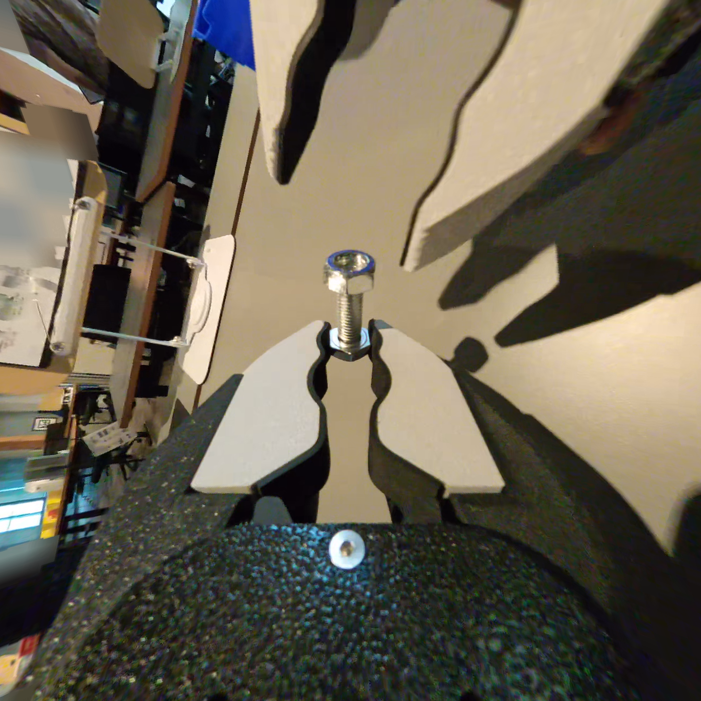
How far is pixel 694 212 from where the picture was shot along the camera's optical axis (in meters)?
0.104

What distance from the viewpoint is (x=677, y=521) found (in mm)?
97

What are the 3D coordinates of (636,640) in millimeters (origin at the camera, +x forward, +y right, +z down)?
(99, 97, 98)

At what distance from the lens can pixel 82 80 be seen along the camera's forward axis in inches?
83.45

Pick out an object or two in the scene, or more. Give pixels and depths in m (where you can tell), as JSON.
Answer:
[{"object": "silver bolt", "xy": [349, 322], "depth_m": 0.112}, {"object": "white stand", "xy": [206, 307], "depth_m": 0.447}, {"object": "blue ring", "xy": [349, 270]}, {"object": "beige table", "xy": [379, 182], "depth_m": 0.222}]

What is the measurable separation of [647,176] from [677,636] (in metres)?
0.160

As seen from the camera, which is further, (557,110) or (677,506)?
(677,506)

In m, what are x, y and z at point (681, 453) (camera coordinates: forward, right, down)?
(0.098, 0.110, 0.034)

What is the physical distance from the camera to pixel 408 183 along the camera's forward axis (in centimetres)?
20.3

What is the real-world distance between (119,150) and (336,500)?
2.532 metres

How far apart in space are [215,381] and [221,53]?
16.075 feet

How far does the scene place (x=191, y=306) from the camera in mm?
531

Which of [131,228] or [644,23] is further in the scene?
[131,228]

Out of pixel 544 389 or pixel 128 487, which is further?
pixel 544 389

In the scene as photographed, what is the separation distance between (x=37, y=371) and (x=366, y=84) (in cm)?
53.0

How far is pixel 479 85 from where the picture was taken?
0.202 ft

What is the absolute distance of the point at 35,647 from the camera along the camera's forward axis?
3.204 meters

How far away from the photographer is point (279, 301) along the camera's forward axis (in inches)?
12.08
